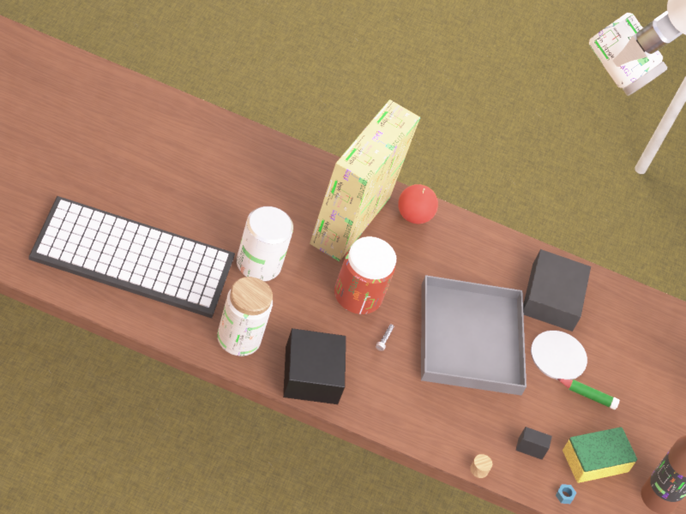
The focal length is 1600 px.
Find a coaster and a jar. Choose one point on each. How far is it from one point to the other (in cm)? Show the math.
Coaster: at (558, 355), depth ~ 260.4 cm
Jar: at (365, 275), depth ~ 249.0 cm
Gap in the image plane ~ 34.2 cm
Depth gap = 260.4 - 249.0 = 11.4 cm
Straight-line distance = sqrt(gap in the image plane**2 + depth gap**2) = sqrt(34.2**2 + 11.4**2) = 36.0 cm
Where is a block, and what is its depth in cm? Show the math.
Location: (533, 443)
Edges: (519, 438), (549, 448)
Size in the image = sqrt((549 - 519)**2 + (448 - 438)**2) = 32 px
True size ~ 4.9 cm
Distance = focal length * true size / size in the image = 1600 * 4.9 / 32 = 245.0 cm
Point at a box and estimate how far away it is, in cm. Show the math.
Location: (364, 180)
Edges: (321, 250), (404, 109)
Size in the image = sqrt((404 - 321)**2 + (250 - 109)**2) = 164 px
True size ~ 26.9 cm
Distance = focal length * true size / size in the image = 1600 * 26.9 / 164 = 262.4 cm
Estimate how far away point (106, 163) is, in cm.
264.7
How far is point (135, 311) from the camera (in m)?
2.48
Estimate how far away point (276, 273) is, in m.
2.57
